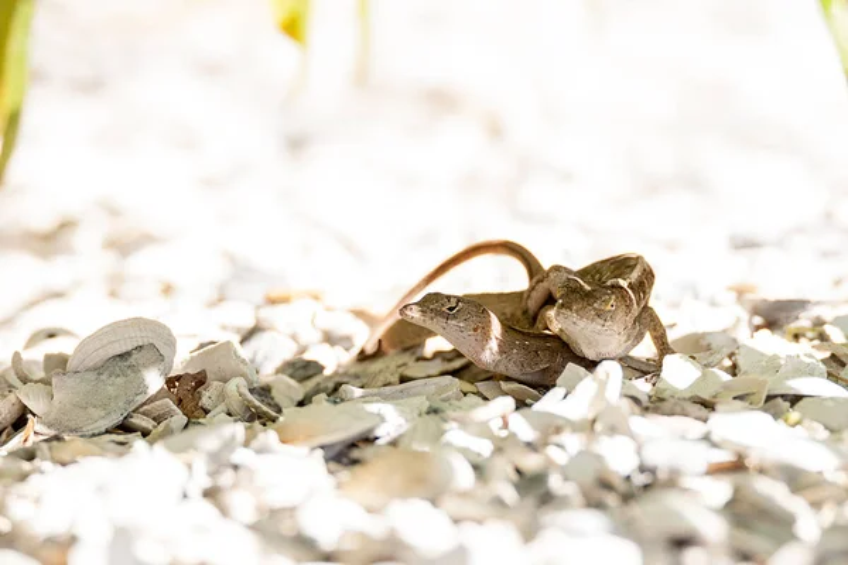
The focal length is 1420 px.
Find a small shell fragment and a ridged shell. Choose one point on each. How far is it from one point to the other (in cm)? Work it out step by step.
Small shell fragment: at (407, 390), depth: about 29.2 cm
Ridged shell: at (123, 343), depth: about 29.1 cm
Gap across the image: about 5.9 cm
Depth gap = 29.2 - 29.1 = 0.1 cm
Total distance = sqrt(gap across the image^2 + depth gap^2) = sqrt(5.9^2 + 0.1^2) = 5.9 cm
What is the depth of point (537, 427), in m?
0.254
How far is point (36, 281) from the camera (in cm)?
42.2
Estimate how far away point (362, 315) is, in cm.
37.4
